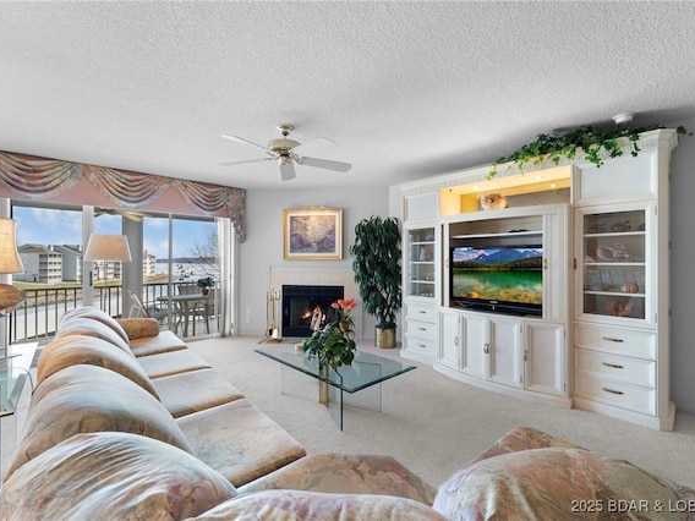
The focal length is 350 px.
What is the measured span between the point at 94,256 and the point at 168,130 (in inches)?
64.8

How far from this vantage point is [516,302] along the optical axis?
3192mm

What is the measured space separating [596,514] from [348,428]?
6.99ft

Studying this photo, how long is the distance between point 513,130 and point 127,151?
362 cm

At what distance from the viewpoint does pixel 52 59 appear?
74.2 inches

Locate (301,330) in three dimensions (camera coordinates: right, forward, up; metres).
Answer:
(-0.69, 5.26, -1.07)

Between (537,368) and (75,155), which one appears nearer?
(537,368)

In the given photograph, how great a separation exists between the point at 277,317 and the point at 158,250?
1.94 m

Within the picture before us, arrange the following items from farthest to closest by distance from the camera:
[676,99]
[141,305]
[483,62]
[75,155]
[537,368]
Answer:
[141,305], [75,155], [537,368], [676,99], [483,62]

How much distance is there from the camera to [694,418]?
2.56m

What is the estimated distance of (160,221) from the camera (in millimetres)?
4971

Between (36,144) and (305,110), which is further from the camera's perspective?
(36,144)

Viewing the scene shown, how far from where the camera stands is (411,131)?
2909 millimetres

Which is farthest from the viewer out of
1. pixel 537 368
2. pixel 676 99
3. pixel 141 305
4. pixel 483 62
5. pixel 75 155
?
pixel 141 305

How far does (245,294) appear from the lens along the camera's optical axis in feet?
18.2

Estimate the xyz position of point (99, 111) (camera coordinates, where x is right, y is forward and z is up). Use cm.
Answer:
(-180, 256, 108)

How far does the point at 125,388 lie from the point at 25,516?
0.70 m

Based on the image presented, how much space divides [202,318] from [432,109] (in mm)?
4547

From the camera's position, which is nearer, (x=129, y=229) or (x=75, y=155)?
(x=75, y=155)

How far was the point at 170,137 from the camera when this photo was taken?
122 inches

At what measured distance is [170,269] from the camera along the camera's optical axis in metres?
5.05

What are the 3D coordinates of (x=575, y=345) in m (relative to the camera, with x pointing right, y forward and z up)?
(1.90, 2.84, -0.71)

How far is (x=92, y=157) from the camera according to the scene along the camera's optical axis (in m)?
3.70
